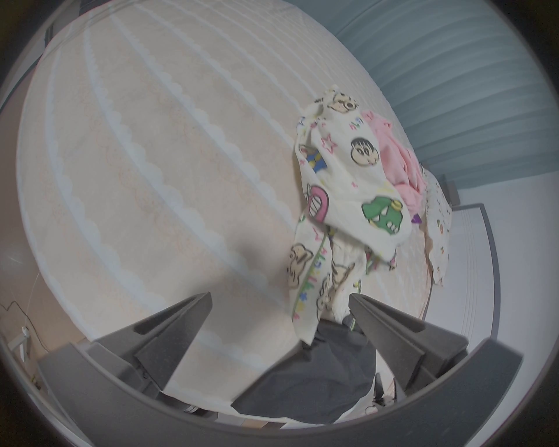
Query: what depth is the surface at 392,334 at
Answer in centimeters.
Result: Maybe 4.4 cm.
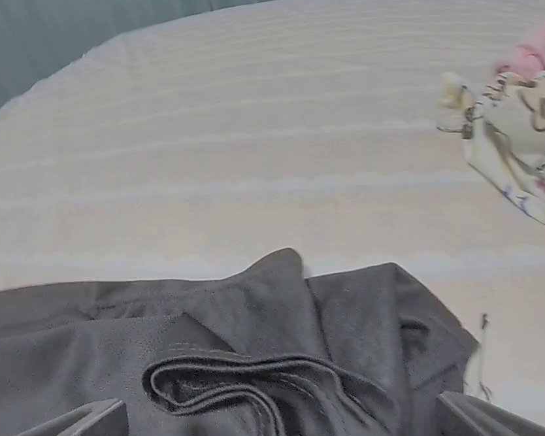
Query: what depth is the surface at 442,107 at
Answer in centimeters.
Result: Maybe 26.0 cm.
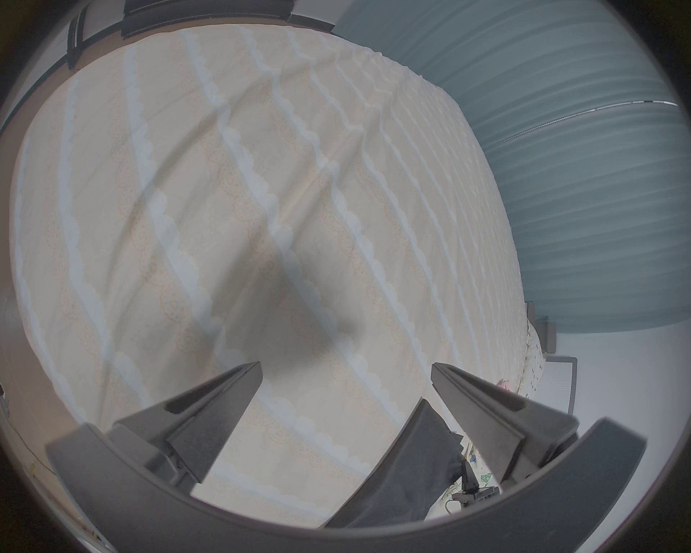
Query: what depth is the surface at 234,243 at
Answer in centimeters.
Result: Maybe 11.6 cm.
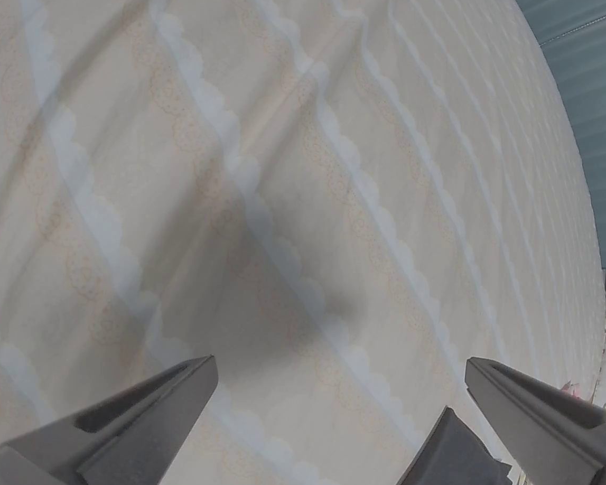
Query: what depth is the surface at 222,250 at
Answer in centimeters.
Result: Maybe 13.4 cm.
